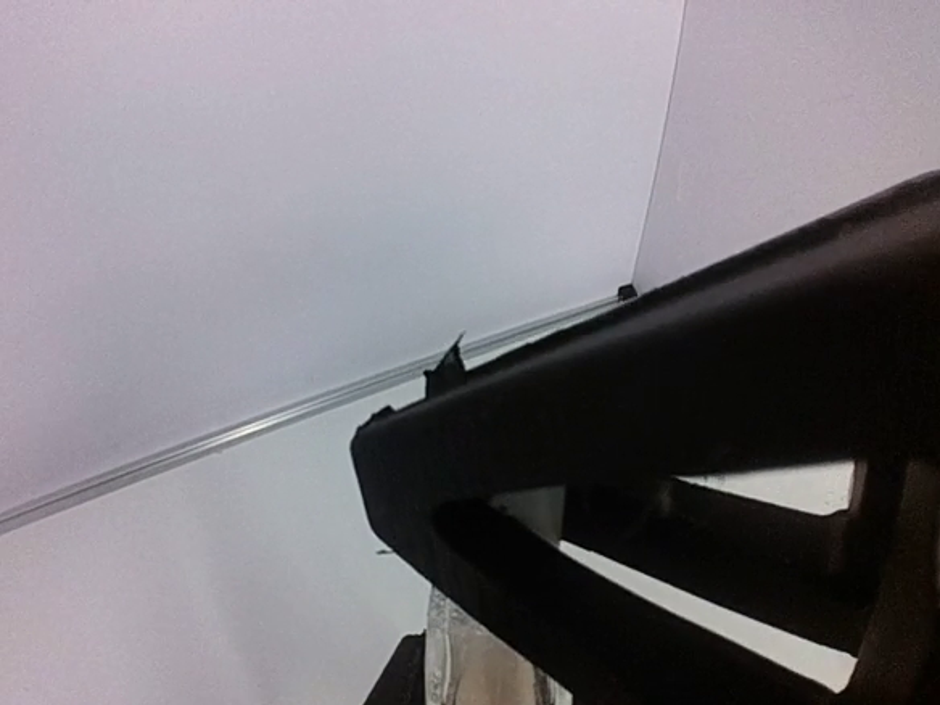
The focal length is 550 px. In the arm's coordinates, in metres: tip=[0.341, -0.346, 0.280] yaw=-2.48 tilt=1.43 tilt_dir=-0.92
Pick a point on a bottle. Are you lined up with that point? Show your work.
Bottle: pixel (491, 684)
Going straight down, the gripper lands: below the image
Offset right in the image ≈ -0.004 m
Offset up in the image ≈ -0.016 m (measured parallel to the ground, though from here the point appears above the landing spot)
Image right, in the arm's axes = (cos(yaw), sin(yaw)) = (cos(-2.48), sin(-2.48)) = (-0.789, -0.614)
Image up, in the arm's axes = (-sin(yaw), cos(yaw)) = (0.614, -0.789)
Move = offset right × image right + offset up × image up = -0.004 × (-0.789, -0.614) + (-0.016) × (0.614, -0.789) = (-0.007, 0.015) m
Goal = tip + move = (0.341, -0.346) + (-0.007, 0.015) = (0.334, -0.331) m
Distance to move = √((-0.007)² + 0.015²) = 0.017 m
Lined up (within 0.02 m)? 0.017 < 0.02, so yes
